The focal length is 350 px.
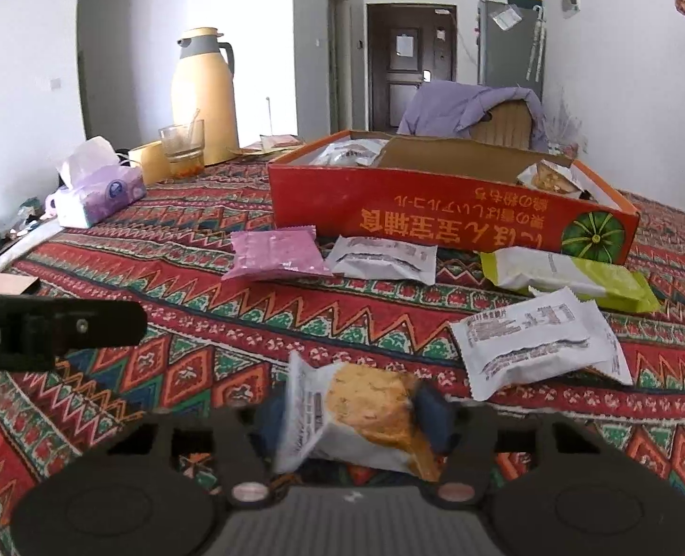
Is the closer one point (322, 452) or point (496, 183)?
point (322, 452)

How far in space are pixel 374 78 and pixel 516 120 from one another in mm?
3880

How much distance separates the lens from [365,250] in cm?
27.2

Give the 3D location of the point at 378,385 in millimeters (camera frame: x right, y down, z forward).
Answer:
(14, 41, 129)

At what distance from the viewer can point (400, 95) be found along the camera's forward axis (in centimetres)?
426.7

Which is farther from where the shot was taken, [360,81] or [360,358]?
[360,81]

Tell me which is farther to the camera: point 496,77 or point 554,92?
point 496,77

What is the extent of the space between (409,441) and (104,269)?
1.115 ft

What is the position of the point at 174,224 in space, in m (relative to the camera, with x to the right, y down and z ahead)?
(-0.205, -0.069, 0.393)

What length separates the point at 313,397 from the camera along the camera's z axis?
4.91 inches

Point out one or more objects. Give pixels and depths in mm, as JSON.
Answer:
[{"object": "red box", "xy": [449, 216], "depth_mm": 272}, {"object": "patterned worktop", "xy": [307, 315], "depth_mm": 226}, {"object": "cracker packet", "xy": [354, 419], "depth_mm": 115}]

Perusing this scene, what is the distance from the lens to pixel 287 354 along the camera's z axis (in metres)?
0.20

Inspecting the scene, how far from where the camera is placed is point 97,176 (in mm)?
438

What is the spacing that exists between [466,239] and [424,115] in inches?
41.03

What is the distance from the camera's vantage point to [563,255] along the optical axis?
244mm

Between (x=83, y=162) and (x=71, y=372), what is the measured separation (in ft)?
1.35

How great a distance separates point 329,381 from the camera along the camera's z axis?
0.13m

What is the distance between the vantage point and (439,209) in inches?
10.70
